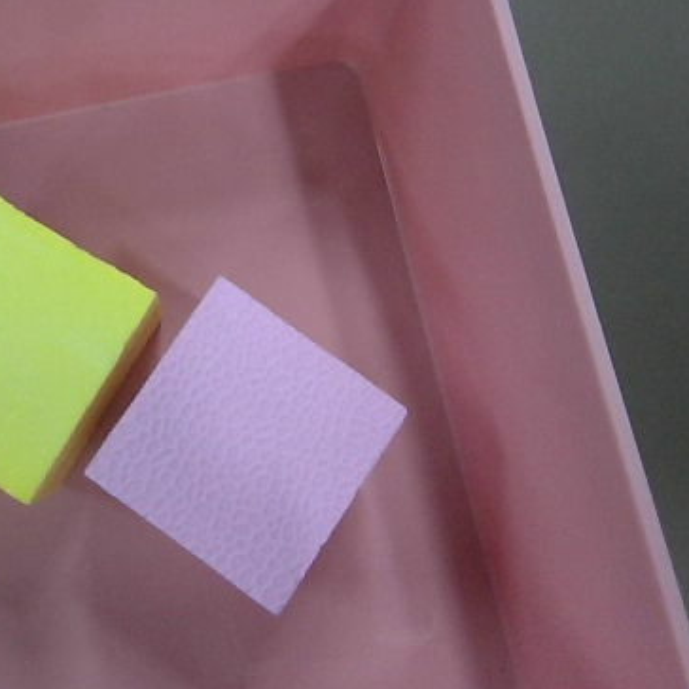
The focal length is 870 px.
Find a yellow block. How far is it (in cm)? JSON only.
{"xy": [0, 341], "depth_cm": 24.8}
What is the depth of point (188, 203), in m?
0.323
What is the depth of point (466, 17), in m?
0.236
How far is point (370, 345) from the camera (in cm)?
31.5
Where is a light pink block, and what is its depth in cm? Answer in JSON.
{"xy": [245, 449], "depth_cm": 23.9}
